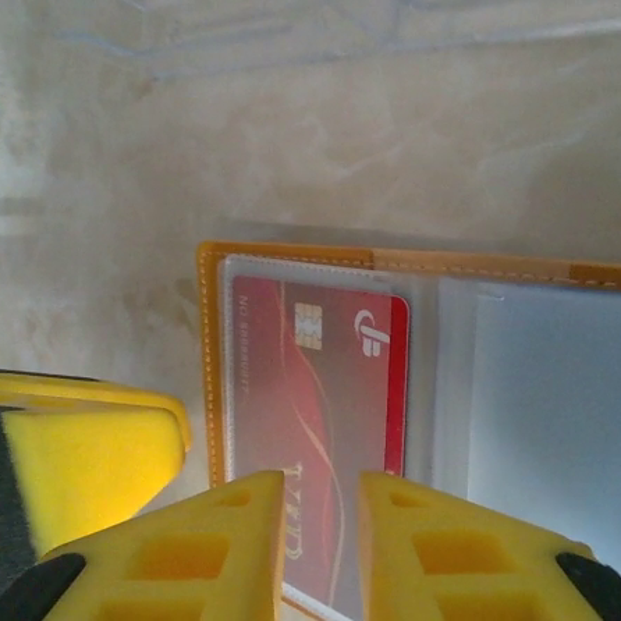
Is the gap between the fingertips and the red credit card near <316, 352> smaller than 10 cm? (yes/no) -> yes
